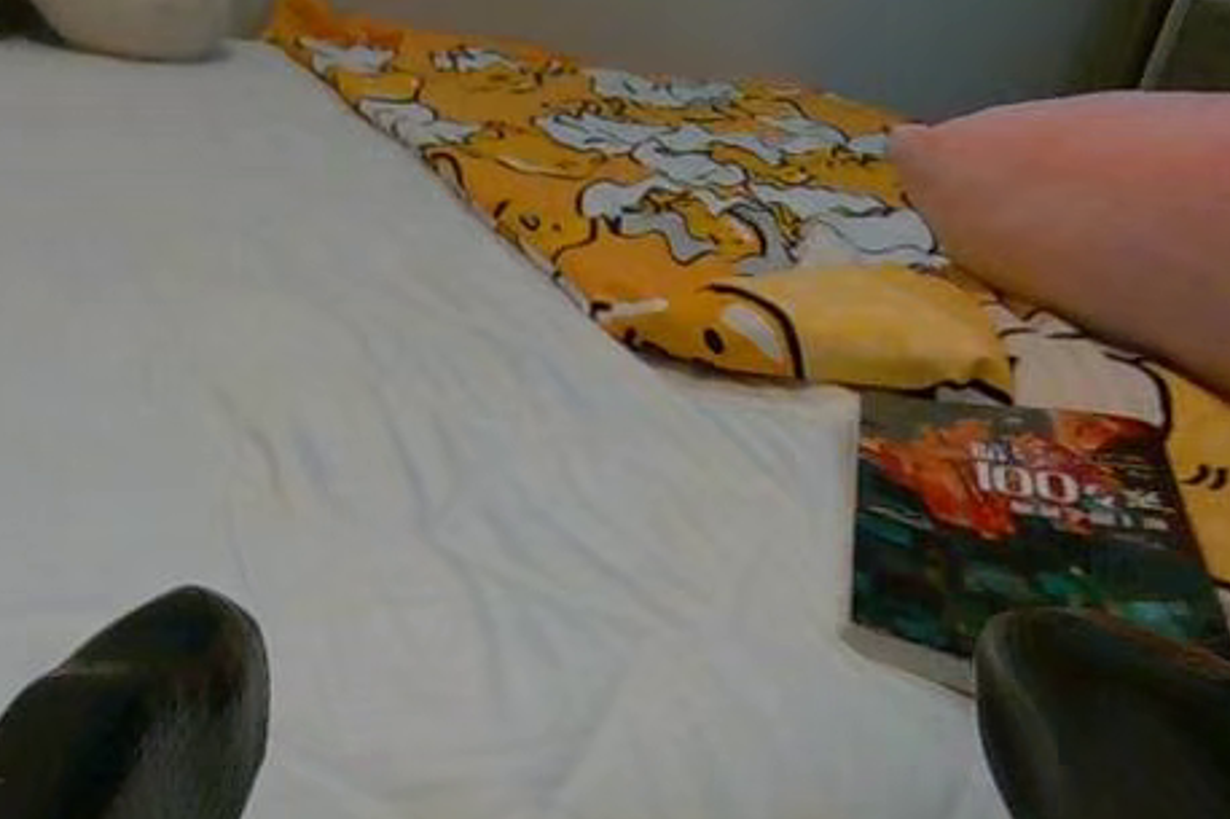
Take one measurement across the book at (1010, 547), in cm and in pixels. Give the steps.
True size ≈ 15.0 cm
Edges: (855, 538), (1201, 559)
Size in pixels = √((1201 - 855)² + (559 - 538)²) = 347 px
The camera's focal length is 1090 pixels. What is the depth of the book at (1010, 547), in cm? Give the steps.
Distance from the camera = focal length · true size / size in pixels = 1090 · 15.0 / 347 = 47.1 cm
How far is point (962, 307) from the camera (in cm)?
62.4
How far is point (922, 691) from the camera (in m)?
0.40
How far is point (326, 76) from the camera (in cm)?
110.6
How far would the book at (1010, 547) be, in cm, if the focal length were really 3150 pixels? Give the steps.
Distance from the camera = focal length · true size / size in pixels = 3150 · 15.0 / 347 = 136.2 cm
